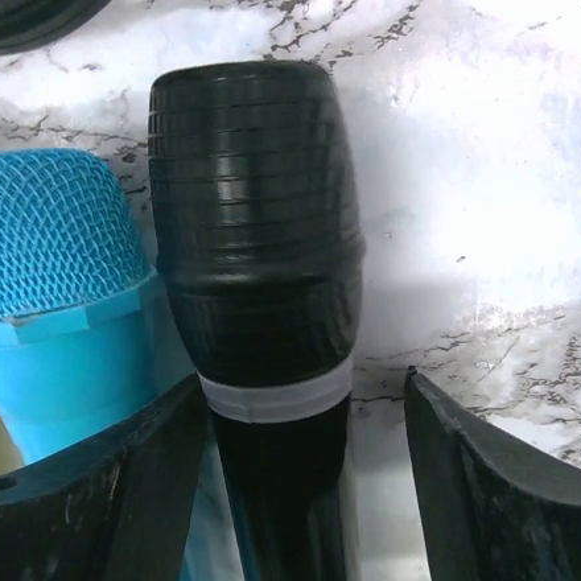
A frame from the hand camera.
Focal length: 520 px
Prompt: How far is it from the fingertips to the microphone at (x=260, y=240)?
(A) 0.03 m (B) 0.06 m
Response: (B) 0.06 m

